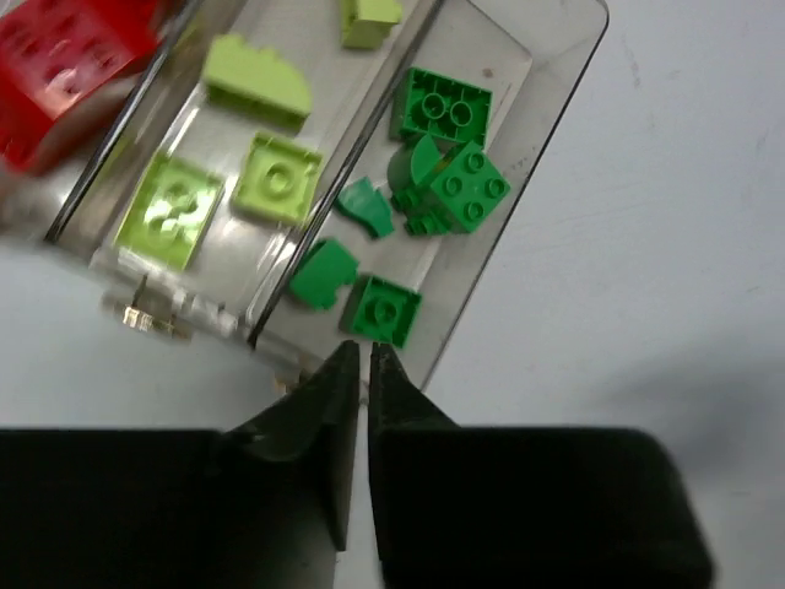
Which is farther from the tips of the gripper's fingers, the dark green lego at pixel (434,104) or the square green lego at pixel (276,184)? The dark green lego
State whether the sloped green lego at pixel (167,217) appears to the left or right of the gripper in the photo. Left
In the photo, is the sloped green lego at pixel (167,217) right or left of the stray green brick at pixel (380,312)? Left
